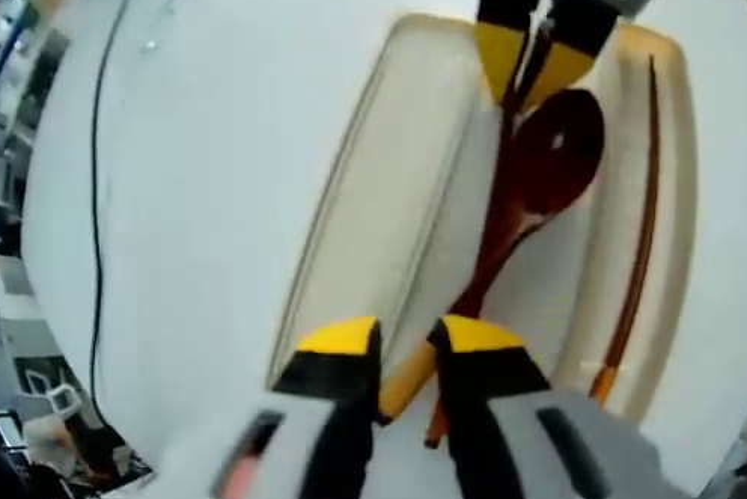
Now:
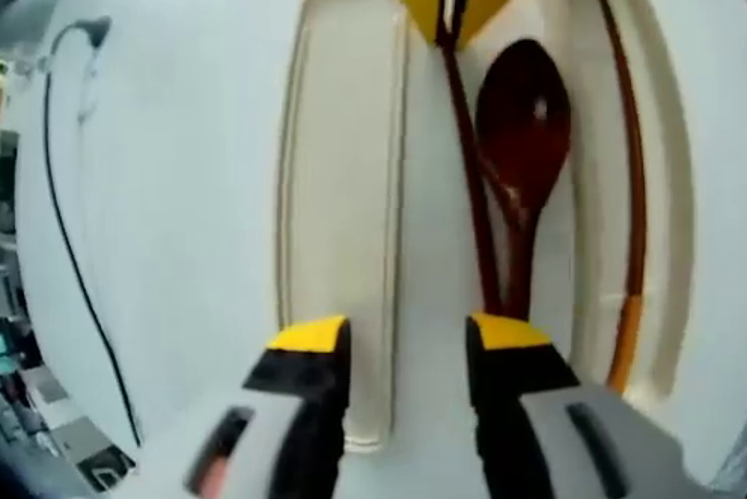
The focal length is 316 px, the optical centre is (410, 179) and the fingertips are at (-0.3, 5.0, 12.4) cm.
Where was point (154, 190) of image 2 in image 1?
[202, 142]
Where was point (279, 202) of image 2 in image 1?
[325, 191]
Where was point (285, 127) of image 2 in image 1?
[347, 130]
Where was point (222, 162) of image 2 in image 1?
[278, 139]
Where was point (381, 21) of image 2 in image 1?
[458, 64]
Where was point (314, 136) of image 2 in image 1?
[371, 146]
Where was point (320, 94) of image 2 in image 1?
[386, 111]
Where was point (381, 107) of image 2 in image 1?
[438, 140]
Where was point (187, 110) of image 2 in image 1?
[256, 81]
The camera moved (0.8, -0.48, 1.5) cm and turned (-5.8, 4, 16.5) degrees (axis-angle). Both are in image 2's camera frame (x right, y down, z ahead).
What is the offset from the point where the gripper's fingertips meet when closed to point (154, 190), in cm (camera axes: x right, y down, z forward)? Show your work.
Match in image 1: (202, 142)
Lens distortion: too large to triangulate
Estimated depth ~ 15.2 cm
Right of the camera ~ -16.4 cm
Down from the camera ~ 0.7 cm
From the fingertips = (right, down, depth) - fingertips = (-16.4, 0.7, 15.2) - (-0.3, 5.0, 12.4) = (-16.1, -4.3, 2.8) cm
Between the fingers? no
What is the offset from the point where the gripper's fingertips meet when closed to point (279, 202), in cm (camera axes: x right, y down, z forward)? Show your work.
Match in image 1: (325, 191)
Lens distortion: too large to triangulate
Estimated depth ~ 13.7 cm
Right of the camera ~ -6.1 cm
Down from the camera ~ 1.1 cm
From the fingertips = (right, down, depth) - fingertips = (-6.1, 1.1, 13.7) - (-0.3, 5.0, 12.4) = (-5.8, -3.9, 1.3) cm
Between the fingers? no
